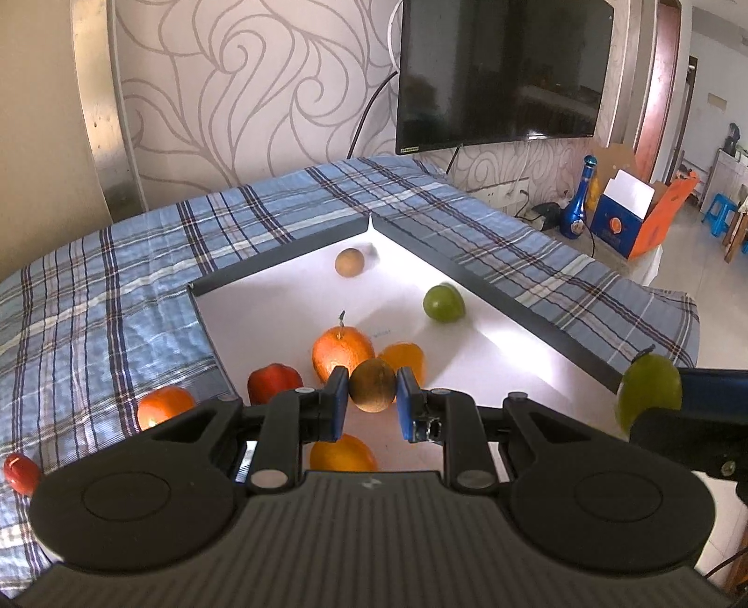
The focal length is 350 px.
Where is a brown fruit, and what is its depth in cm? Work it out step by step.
Location: (372, 380)
Edges: (372, 358), (372, 412)
Span in pixels = 412 - 358 = 54 px
True span ≈ 2.4 cm
Depth = focal length · true span / span in pixels = 350 · 2.4 / 54 = 15.6 cm
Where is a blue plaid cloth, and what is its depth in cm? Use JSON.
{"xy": [99, 326], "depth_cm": 24.7}
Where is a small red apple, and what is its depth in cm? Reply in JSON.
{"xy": [269, 380], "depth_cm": 18.1}
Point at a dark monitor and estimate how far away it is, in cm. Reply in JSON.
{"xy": [486, 70], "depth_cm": 60.1}
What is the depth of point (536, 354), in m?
0.213
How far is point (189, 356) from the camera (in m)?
0.232
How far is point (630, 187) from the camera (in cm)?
96.5
